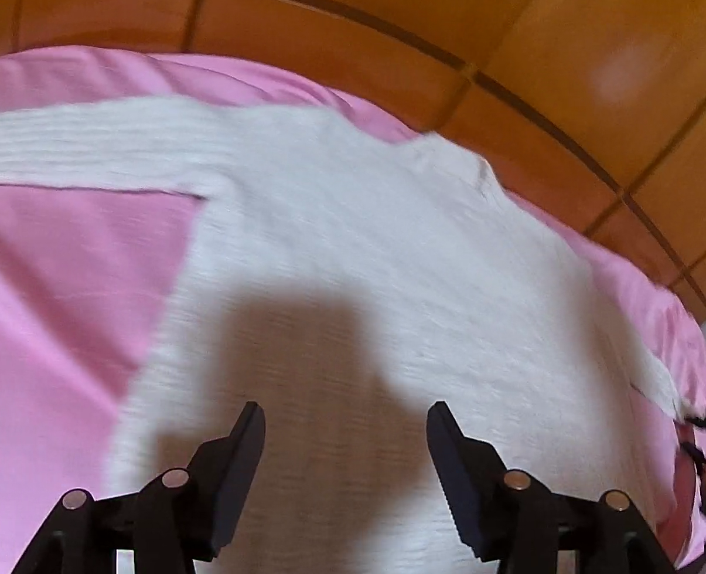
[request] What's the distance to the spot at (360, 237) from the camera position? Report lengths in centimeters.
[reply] 26.7 centimeters
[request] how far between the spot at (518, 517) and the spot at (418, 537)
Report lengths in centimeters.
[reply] 12.5 centimeters
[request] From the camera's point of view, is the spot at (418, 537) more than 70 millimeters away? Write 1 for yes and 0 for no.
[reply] 1
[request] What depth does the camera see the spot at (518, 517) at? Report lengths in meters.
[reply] 0.059 meters
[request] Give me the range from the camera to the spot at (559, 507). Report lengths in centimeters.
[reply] 6.2 centimeters
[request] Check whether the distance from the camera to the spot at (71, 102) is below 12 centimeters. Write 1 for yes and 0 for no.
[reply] 0
